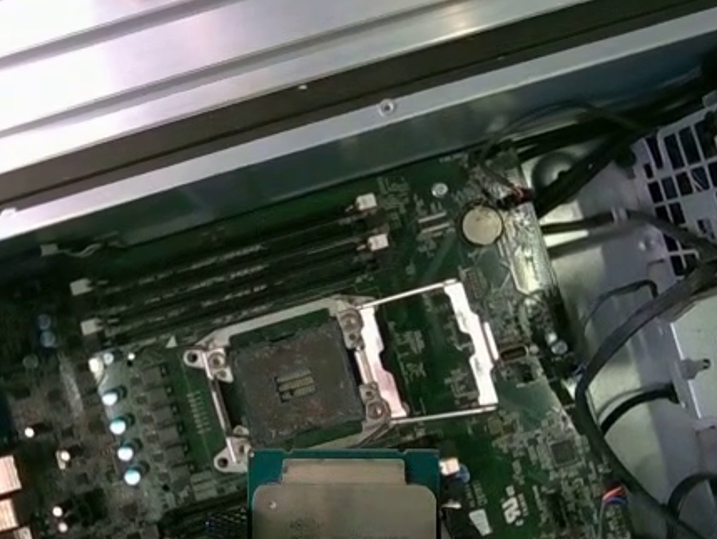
The distance from the open black-framed socket at <289, 390> to pixel <542, 223> is 162 mm.
The camera is separated from the open black-framed socket at <289, 390> by 335 mm.
The straight-line distance between pixel <615, 384> and the green motherboard at <530, 447> is 60 mm.
